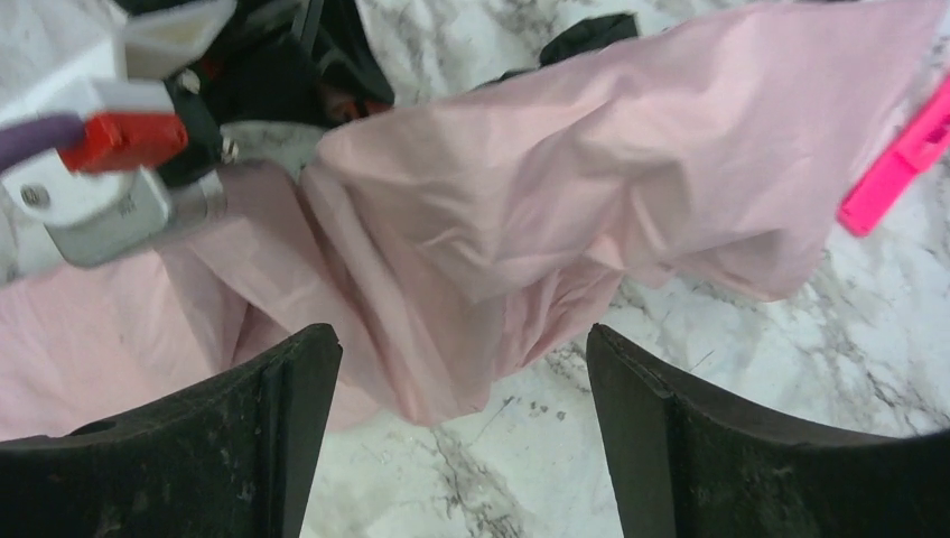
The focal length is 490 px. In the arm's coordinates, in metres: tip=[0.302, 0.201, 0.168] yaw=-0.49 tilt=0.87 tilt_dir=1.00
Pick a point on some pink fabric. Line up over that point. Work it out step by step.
Pink fabric: at (664, 157)
Going straight down, the gripper lands at: (449, 300)
Offset right in the image ≈ 0.049 m
Offset up in the image ≈ 0.046 m
Image right, in the arm's axes = (cos(yaw), sin(yaw)) = (cos(-0.49), sin(-0.49)) = (0.882, -0.471)
Image up, in the arm's axes = (-sin(yaw), cos(yaw)) = (0.471, 0.882)
Move = offset right × image right + offset up × image up = 0.049 × (0.882, -0.471) + 0.046 × (0.471, 0.882) = (0.065, 0.017) m
Target = tip + move = (0.302, 0.201) + (0.065, 0.017) = (0.367, 0.218) m
Distance to move = √(0.065² + 0.017²) = 0.067 m
Lined up before the move (within 0.02 m)? 0.067 ≥ 0.02, so no
